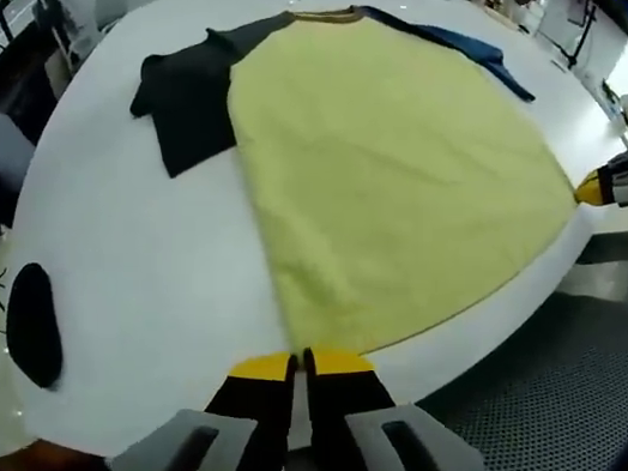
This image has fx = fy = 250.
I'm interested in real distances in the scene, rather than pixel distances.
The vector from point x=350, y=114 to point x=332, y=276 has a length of 13.2 centimeters.
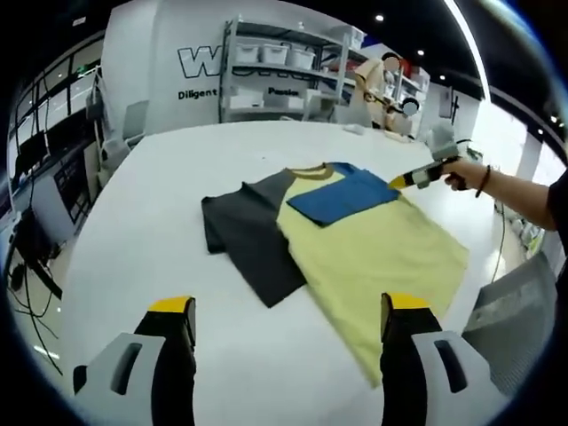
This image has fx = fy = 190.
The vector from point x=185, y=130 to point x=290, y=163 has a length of 67.0 centimeters.
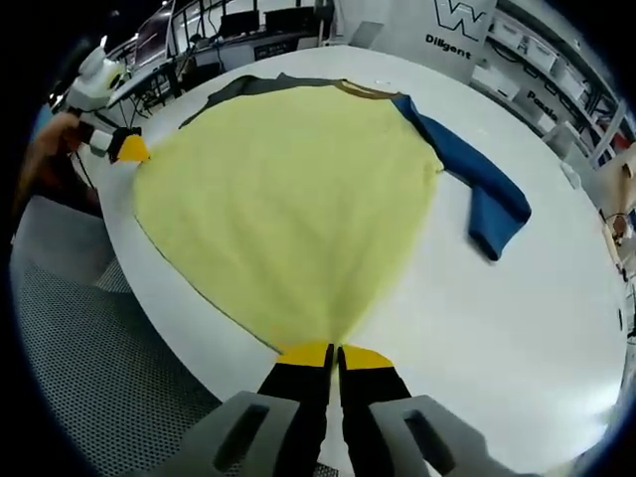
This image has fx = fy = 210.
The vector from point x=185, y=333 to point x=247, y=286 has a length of 6.8 centimeters.
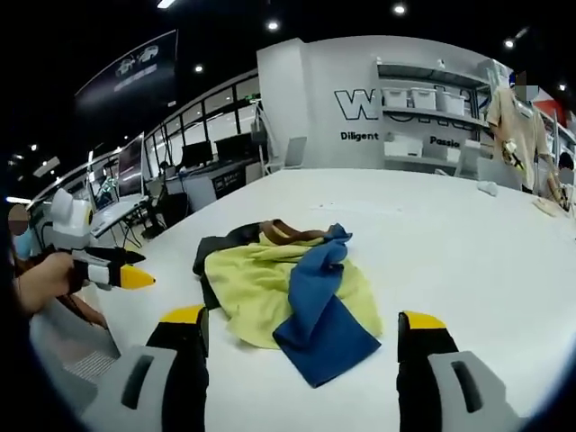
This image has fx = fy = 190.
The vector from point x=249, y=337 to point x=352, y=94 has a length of 283.0 centimeters.
